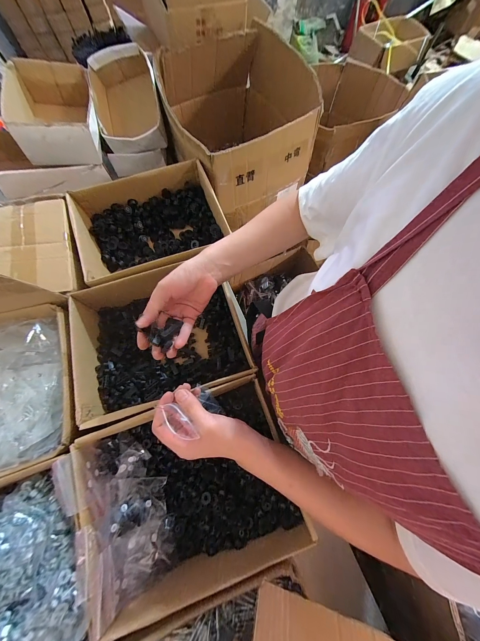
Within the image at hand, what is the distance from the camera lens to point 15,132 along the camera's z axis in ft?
1.633

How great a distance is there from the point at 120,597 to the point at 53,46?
8.106ft

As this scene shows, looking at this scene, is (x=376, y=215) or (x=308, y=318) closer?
(x=376, y=215)

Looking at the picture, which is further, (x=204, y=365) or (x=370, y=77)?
(x=370, y=77)

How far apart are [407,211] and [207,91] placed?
3.229ft

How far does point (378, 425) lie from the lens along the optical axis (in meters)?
0.186

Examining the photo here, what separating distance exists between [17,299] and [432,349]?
1.901 ft

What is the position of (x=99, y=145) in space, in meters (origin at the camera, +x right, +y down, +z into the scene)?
(-0.364, -0.451, 0.579)

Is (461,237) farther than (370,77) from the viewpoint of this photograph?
No

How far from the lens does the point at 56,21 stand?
1238 millimetres

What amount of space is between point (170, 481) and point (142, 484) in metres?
0.047

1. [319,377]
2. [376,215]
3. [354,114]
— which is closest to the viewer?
[376,215]

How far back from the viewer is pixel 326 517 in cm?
28.6

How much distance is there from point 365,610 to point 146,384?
0.545 meters

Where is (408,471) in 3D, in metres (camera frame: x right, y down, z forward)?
(0.128, 0.114, 0.170)

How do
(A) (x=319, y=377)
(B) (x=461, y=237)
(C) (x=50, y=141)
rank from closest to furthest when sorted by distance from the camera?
1. (B) (x=461, y=237)
2. (A) (x=319, y=377)
3. (C) (x=50, y=141)

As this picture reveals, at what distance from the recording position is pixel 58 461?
34.3cm

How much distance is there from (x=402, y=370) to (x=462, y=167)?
136mm

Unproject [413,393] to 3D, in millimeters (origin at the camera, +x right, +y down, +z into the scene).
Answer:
(126, 53, 163)

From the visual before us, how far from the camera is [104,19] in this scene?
133.3cm

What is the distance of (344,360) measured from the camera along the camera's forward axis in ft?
0.676

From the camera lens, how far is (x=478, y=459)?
0.462 ft

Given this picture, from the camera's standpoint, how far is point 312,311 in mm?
230
